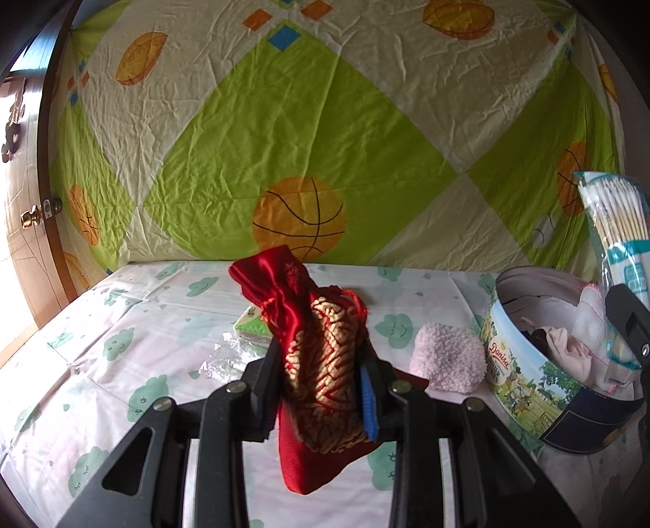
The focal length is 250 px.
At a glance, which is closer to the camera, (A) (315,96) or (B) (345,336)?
(B) (345,336)

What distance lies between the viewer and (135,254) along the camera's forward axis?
0.447 meters

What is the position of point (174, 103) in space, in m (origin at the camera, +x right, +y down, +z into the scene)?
(-0.236, -0.287, 0.284)

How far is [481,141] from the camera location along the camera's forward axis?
270 millimetres

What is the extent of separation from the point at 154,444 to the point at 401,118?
1.252 feet

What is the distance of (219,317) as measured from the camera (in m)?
0.300

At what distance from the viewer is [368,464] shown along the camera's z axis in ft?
0.440

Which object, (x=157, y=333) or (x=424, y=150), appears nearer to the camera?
(x=157, y=333)

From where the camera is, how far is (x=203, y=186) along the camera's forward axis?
353mm

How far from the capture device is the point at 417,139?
287mm

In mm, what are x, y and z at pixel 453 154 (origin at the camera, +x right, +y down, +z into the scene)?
(198, -179, 290)

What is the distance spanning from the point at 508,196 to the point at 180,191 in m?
0.563

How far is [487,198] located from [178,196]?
1.719 feet

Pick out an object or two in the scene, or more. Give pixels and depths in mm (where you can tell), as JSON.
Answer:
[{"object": "wooden door", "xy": [24, 182]}, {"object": "green tissue packet", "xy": [252, 325], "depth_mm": 244}, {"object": "tin", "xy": [524, 365]}, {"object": "swab pack", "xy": [613, 227]}, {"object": "patterned sheet", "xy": [284, 142], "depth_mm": 310}]

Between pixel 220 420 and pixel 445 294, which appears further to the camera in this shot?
pixel 445 294

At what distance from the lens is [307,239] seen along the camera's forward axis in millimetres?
393

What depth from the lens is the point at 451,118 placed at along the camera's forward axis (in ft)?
0.862

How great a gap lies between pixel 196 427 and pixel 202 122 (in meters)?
0.398
